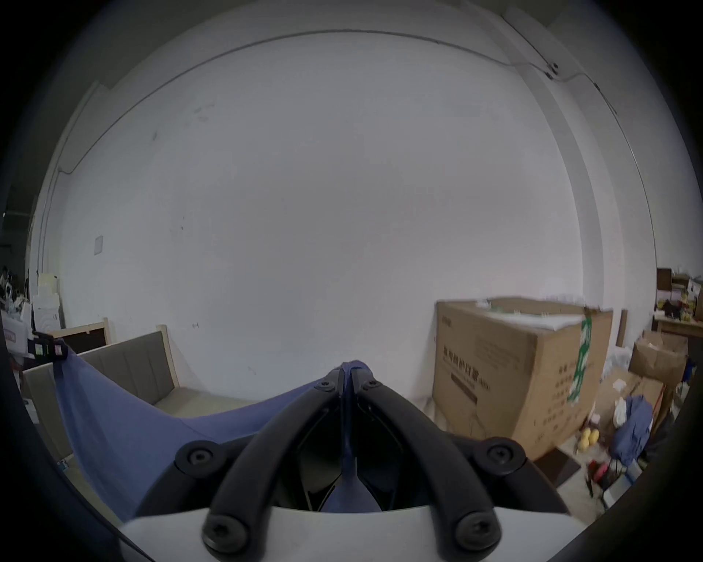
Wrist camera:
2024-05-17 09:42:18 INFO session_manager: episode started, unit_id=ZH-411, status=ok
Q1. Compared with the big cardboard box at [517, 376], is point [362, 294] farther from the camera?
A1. yes

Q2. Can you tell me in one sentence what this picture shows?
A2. A black gripper holds a piece of blue fabric in front of a large white wall, with a big cardboard box and some clutter on the right and grey padded panels on the left.

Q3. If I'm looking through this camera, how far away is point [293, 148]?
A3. 0.903m

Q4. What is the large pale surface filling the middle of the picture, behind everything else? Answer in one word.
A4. Wall

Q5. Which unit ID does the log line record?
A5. ZH-411

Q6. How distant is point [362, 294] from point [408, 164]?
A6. 0.684m

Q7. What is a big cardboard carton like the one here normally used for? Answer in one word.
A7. Packaging

